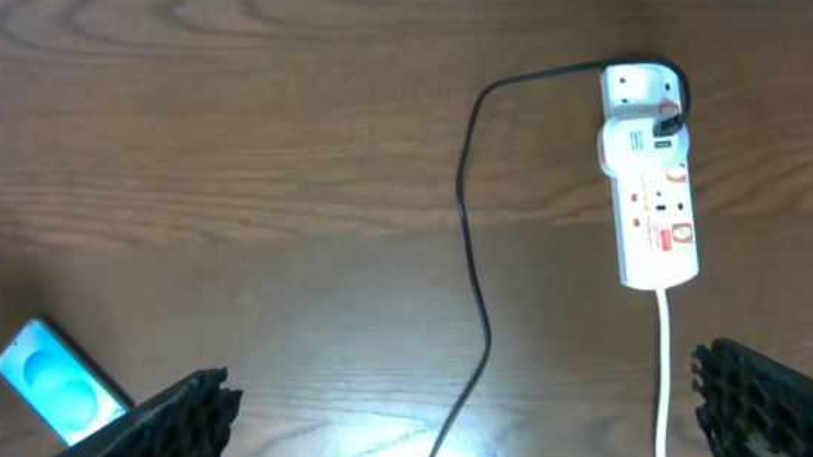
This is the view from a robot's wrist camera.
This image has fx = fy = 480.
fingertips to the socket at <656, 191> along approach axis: 33 cm
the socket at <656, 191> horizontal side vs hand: Right
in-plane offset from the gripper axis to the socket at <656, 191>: Right 19 cm, then down 8 cm
